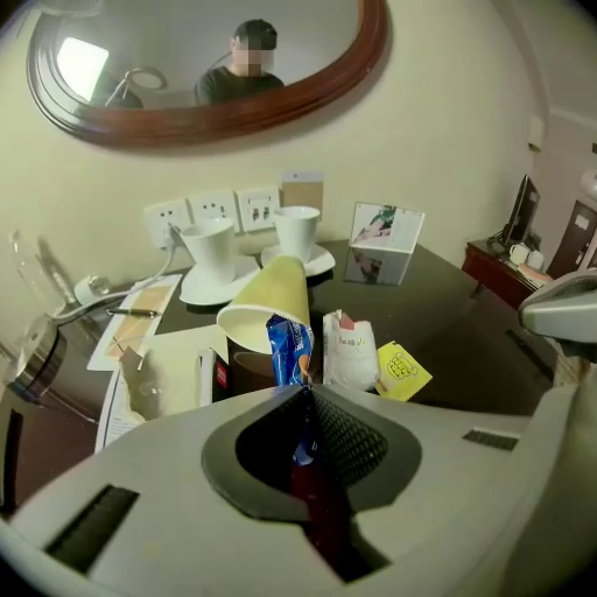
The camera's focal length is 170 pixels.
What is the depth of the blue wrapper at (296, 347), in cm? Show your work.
Physical size ~ 3.0 cm
Opposite edges: (272, 350), (311, 346)
Size in pixels = sqrt((311 - 272)**2 + (350 - 346)**2) = 39 px
Depth = focal length * physical size / size in pixels = 170 * 3.0 / 39 = 13.1 cm
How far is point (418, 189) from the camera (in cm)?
46.6
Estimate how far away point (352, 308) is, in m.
0.26
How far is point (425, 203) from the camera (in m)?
0.51
